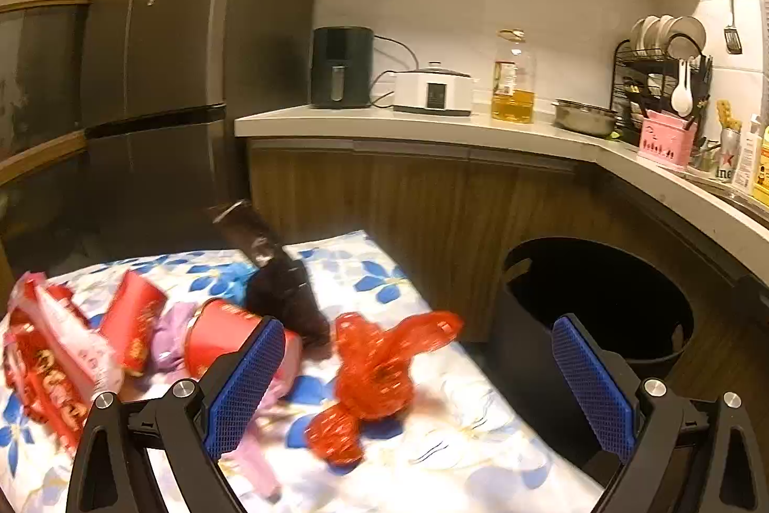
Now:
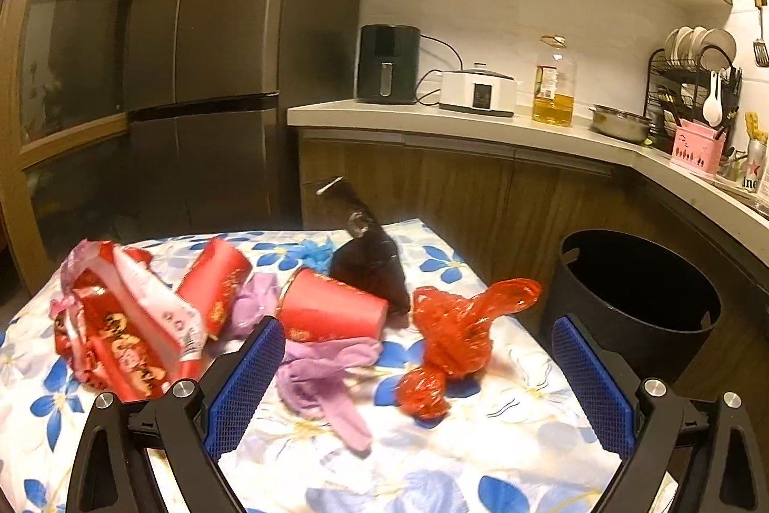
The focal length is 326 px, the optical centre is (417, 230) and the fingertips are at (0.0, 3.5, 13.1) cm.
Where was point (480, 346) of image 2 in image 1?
[393, 388]
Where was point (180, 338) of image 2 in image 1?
[94, 376]
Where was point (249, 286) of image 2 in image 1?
[167, 317]
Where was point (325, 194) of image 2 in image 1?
[223, 218]
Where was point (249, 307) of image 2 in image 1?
[166, 340]
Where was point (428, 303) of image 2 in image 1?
[349, 332]
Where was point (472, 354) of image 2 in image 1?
[383, 397]
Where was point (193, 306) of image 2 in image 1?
[110, 342]
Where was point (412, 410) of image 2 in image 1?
[324, 454]
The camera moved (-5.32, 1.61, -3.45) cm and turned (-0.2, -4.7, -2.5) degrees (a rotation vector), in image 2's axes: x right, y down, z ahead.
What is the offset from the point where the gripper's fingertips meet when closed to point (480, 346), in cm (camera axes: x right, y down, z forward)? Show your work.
Same point in image 1: (393, 388)
Lens distortion: too large to triangulate
Depth by eye ~ 23.6 cm
Right of the camera ~ 4.8 cm
Down from the camera ~ 8.9 cm
From the fingertips = (right, down, depth) - fingertips = (4.8, 8.9, 23.6) - (0.0, 3.5, 13.1) = (4.8, 5.4, 10.5) cm
Between the fingers? no
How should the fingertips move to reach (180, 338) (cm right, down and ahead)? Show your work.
Same point in image 1: (94, 376)
Lens distortion: too large to triangulate
Depth by eye ~ 17.5 cm
Right of the camera ~ -16.7 cm
Down from the camera ~ 7.6 cm
From the fingertips = (right, down, depth) - fingertips = (-16.7, 7.6, 17.5) - (0.0, 3.5, 13.1) = (-16.7, 4.1, 4.4) cm
Between the fingers? no
